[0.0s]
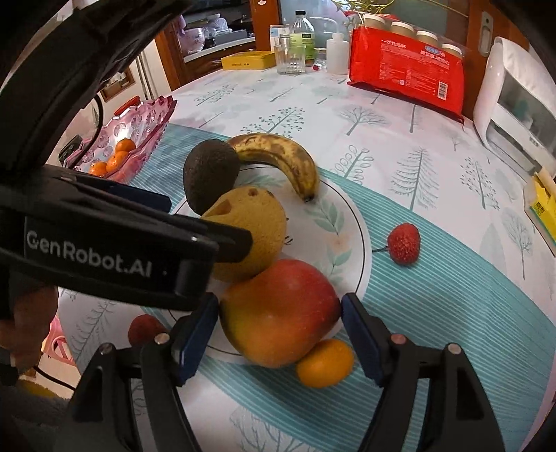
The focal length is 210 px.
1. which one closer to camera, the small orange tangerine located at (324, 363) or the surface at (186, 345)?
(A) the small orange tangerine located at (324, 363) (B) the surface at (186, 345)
B
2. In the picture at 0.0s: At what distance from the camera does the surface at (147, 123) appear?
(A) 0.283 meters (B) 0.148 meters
A
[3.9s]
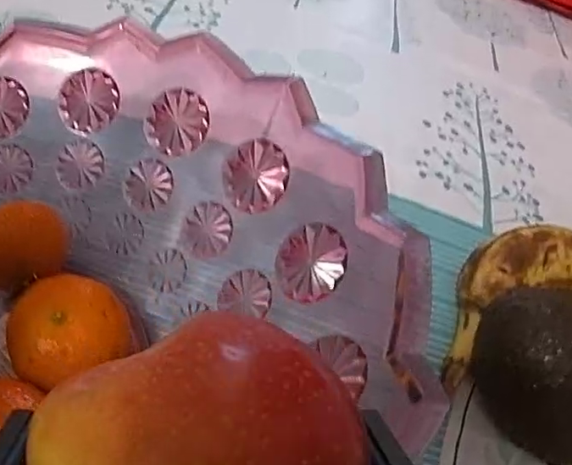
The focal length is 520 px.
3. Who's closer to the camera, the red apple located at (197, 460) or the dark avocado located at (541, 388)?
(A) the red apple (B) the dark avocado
A
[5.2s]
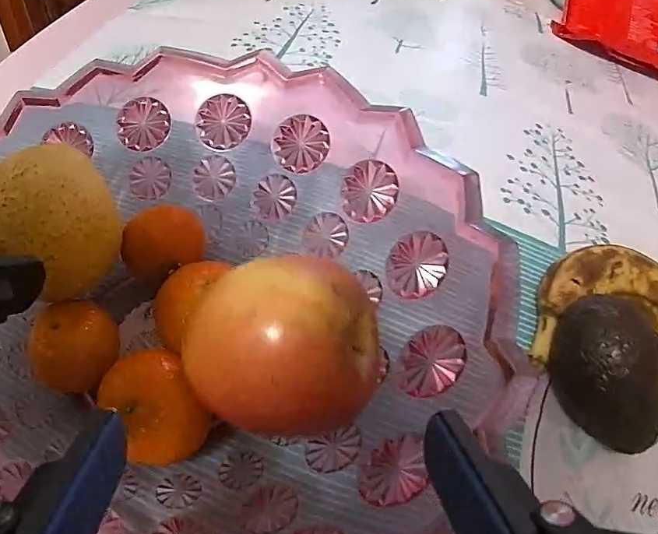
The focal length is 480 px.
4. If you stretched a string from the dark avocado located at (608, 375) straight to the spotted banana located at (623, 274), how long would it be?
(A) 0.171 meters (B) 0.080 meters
B
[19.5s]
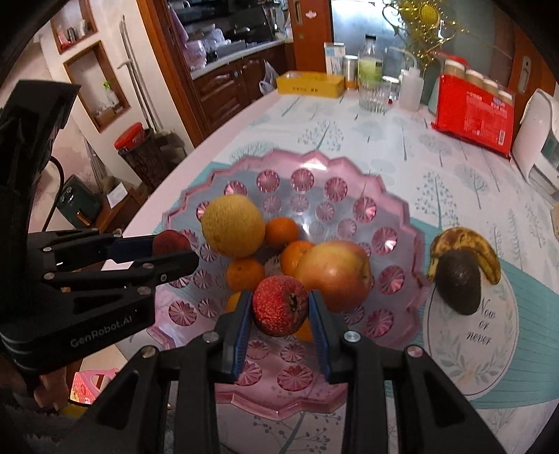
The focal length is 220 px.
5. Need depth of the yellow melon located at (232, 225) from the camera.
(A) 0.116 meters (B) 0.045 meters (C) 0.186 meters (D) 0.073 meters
C
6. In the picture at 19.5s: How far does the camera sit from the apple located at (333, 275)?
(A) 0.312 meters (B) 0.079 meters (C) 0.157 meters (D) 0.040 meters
C
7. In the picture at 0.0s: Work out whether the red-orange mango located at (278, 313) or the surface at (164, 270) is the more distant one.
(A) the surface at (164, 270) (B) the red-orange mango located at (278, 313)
B
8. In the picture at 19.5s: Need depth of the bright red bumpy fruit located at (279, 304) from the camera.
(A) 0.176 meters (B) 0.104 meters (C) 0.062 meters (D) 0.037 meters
B
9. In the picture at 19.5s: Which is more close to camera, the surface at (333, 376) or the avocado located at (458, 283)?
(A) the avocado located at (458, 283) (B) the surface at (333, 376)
B
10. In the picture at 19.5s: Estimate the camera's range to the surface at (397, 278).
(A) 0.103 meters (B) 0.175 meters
B
